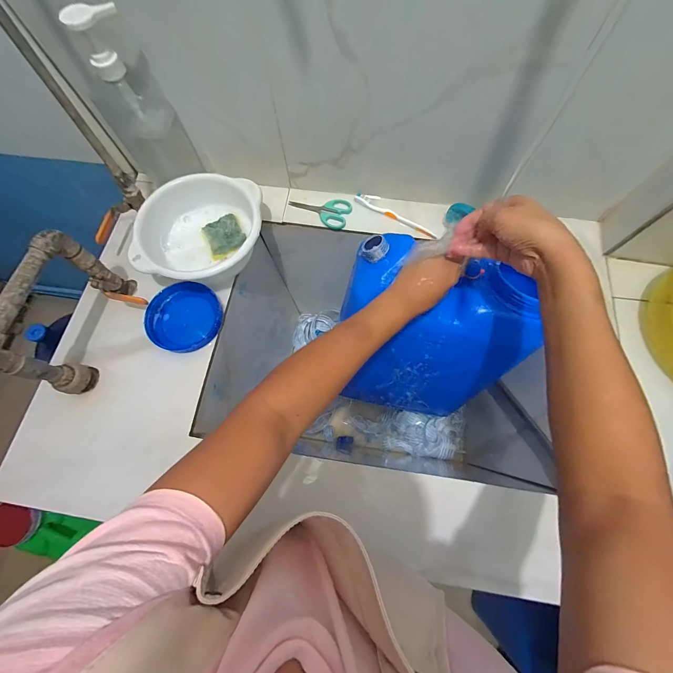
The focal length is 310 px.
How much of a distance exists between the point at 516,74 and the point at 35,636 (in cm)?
62.3

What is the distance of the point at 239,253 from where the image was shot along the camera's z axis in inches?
19.12

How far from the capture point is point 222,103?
47.3 cm

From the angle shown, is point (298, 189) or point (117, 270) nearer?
point (117, 270)

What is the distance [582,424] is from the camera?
25.6 cm

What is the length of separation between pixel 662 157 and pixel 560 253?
1.208ft

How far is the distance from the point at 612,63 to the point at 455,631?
2.016 feet

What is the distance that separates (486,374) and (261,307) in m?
0.583

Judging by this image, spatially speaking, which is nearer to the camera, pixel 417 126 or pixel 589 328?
pixel 589 328

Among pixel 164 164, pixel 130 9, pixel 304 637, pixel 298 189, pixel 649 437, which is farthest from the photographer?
pixel 298 189

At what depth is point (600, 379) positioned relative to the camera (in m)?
0.252

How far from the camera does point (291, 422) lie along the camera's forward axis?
0.300m

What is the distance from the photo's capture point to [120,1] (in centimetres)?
38.6

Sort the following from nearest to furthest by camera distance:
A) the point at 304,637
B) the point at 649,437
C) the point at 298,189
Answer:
the point at 304,637
the point at 649,437
the point at 298,189

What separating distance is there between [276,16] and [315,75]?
7.5cm

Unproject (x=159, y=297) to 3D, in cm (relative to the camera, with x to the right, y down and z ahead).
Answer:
(-30.0, -6.6, 52.2)

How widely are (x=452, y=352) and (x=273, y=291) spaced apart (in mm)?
523

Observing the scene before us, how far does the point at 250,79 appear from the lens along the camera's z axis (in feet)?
1.433

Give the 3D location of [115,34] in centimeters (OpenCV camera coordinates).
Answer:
(-28.4, -38.8, 39.7)

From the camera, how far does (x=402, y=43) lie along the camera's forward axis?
1.226 feet

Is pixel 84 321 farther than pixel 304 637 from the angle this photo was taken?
Yes

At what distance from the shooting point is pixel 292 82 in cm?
44.0

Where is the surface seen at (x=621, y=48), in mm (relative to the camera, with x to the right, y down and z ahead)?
(335, -338, 363)
